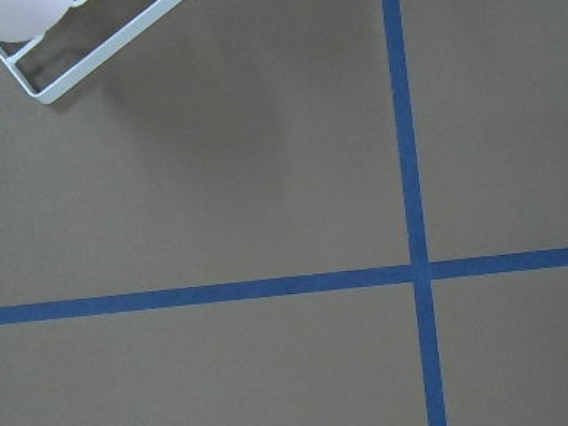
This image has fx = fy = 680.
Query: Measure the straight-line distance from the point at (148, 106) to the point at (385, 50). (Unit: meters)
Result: approx 0.140 meters
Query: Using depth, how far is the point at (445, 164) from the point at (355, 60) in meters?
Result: Somewhere around 0.079 meters.
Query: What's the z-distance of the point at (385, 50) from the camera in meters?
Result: Roughly 0.393 meters.
